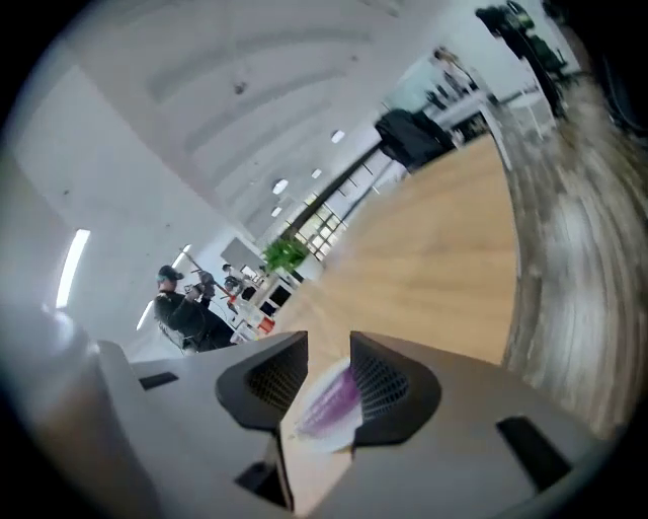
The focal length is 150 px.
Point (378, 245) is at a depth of 44.0 centimeters.
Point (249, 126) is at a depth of 266.5 centimeters.
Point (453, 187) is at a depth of 31.6 centimeters.
